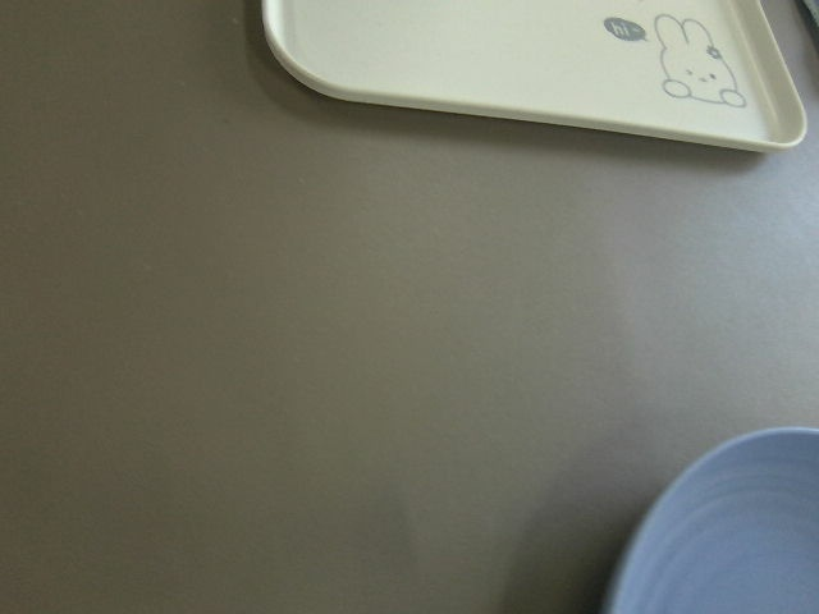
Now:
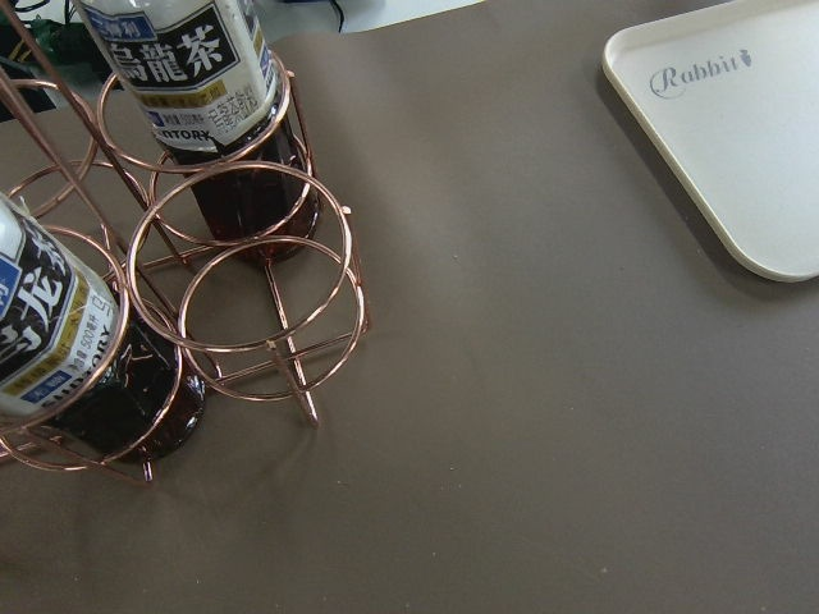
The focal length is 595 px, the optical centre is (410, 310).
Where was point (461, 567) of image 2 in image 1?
out of view
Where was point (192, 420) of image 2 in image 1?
out of view
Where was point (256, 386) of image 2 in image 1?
out of view
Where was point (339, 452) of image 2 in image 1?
out of view
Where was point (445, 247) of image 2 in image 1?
out of view
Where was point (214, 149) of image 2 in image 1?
out of view
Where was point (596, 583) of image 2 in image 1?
out of view
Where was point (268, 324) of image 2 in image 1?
out of view
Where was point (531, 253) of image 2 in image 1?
out of view
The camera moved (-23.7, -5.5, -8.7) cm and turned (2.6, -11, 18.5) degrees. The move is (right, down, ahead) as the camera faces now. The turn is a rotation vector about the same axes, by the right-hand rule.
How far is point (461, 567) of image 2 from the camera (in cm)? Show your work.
Same point in image 1: out of view, so can't triangulate
Estimated depth ~ 28.8 cm
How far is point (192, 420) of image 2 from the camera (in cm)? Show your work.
Same point in image 1: out of view, so can't triangulate
Estimated depth ~ 29.9 cm
